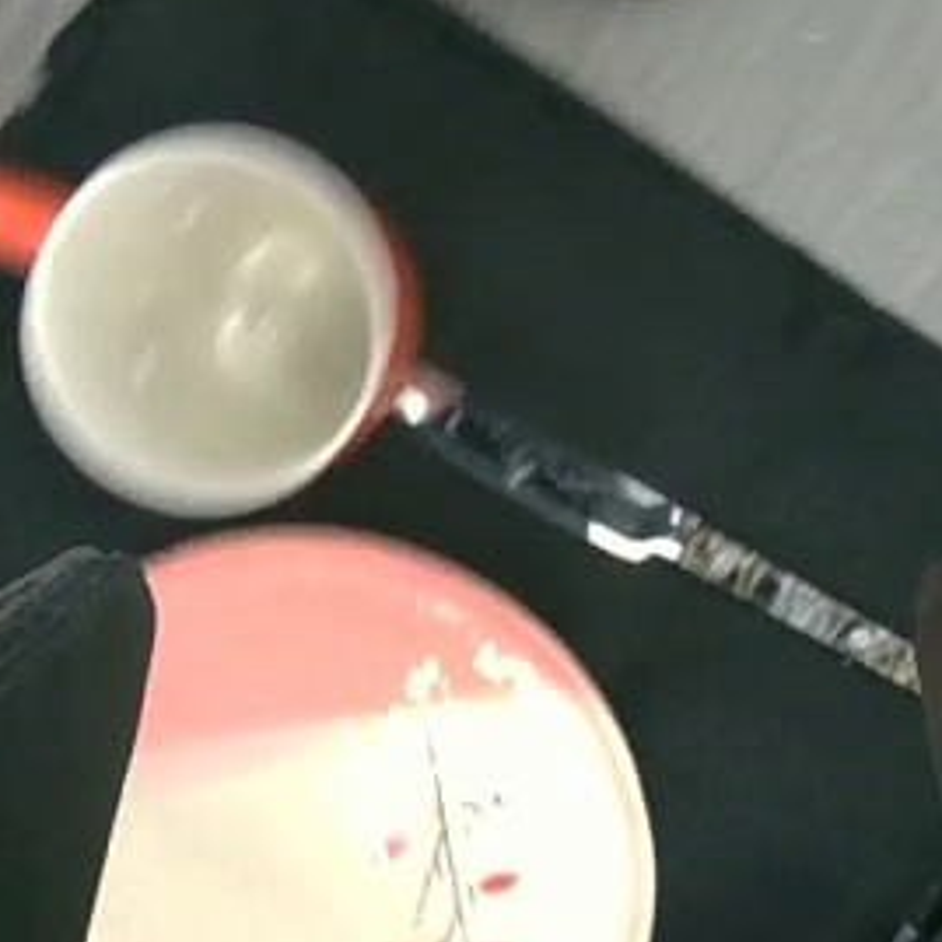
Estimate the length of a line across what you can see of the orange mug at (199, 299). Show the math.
True size ~ 8.7 cm
Edges: (29, 386), (372, 211)
Apparent size = sqrt((372 - 29)**2 + (386 - 211)**2) = 385 px
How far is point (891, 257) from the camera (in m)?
0.409
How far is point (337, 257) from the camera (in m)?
0.392
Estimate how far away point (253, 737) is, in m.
0.413
